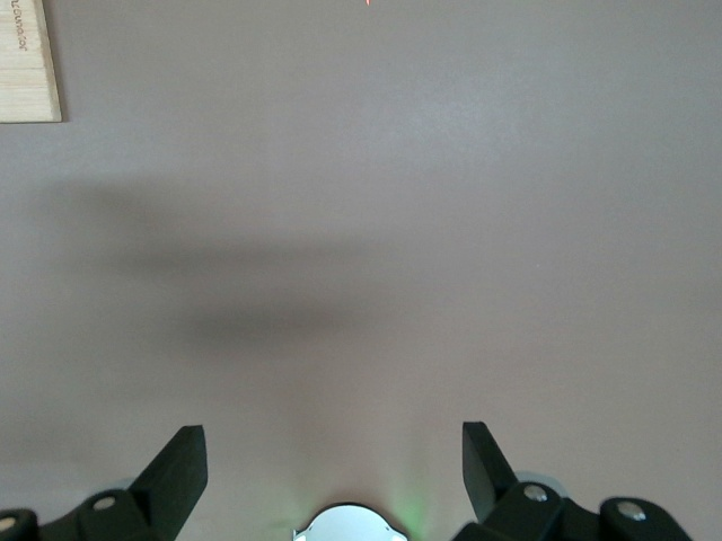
depth from camera for pixel column 445, row 400
In inches, please. Write numbers in words. Answer: twenty-six inches
Need depth of pixel column 186, row 55 from the camera. In inches, please. Write numbers in words. Answer: twenty-two inches
Tell me the distance from the camera to pixel column 454, row 273. In inches, please. Write numbers in words. Answer: twenty-four inches
what is distance of pixel column 631, row 178 to the camera
In inches, please. Write numbers in words. Answer: twenty-three inches
At what distance from the camera does pixel column 105, row 87 appear? In inches, please. Write numbers in words. Answer: twenty-three inches
Depth of pixel column 380, row 82 from the viewer? In inches, please. Write numbers in words. Answer: twenty-two inches
Tell me the distance from the viewpoint to pixel column 547, row 96. In inches, please. Write numbers in words. Answer: twenty-two inches
What's the distance between pixel column 105, row 87 and pixel column 380, row 82? In inches, please. Write numbers in words. Answer: fourteen inches
